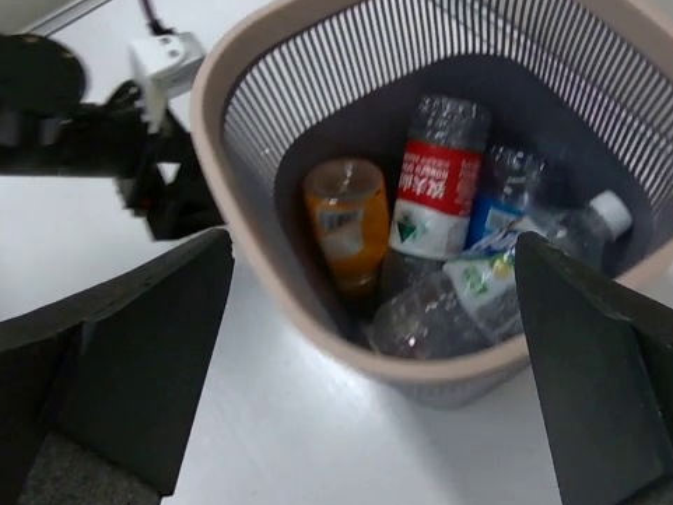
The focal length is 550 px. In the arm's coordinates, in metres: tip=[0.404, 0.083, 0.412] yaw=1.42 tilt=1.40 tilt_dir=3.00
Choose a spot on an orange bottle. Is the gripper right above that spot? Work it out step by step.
Orange bottle: pixel (347, 216)
Spot straight below the gripper: (418, 418)
Error right in the picture ≈ -0.046 m
Error up in the picture ≈ 0.122 m
Picture right, in the arm's axes = (cos(yaw), sin(yaw)) = (cos(1.42), sin(1.42)) = (0.150, 0.989)
Picture up, in the arm's axes = (-sin(yaw), cos(yaw)) = (-0.989, 0.150)
Move = error right * picture right + error up * picture up = -0.046 * (0.150, 0.989) + 0.122 * (-0.989, 0.150) = (-0.128, -0.027) m
New position = tip + move = (0.404, 0.083) + (-0.128, -0.027) = (0.276, 0.056) m
Distance to move = sqrt((-0.128)^2 + (-0.027)^2) = 0.131 m
Lined up (within 0.02 m)? 0.131 >= 0.02, so no
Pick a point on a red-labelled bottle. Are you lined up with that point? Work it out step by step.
Red-labelled bottle: pixel (440, 190)
Spot straight below the gripper: (418, 418)
Error right in the picture ≈ 0.024 m
Error up in the picture ≈ 0.143 m
Picture right, in the arm's axes = (cos(yaw), sin(yaw)) = (cos(1.42), sin(1.42)) = (0.150, 0.989)
Picture up, in the arm's axes = (-sin(yaw), cos(yaw)) = (-0.989, 0.150)
Move = error right * picture right + error up * picture up = 0.024 * (0.150, 0.989) + 0.143 * (-0.989, 0.150) = (-0.138, 0.045) m
New position = tip + move = (0.404, 0.083) + (-0.138, 0.045) = (0.266, 0.128) m
Distance to move = sqrt((-0.138)^2 + 0.045^2) = 0.145 m
Lined up (within 0.02 m)? 0.145 >= 0.02, so no
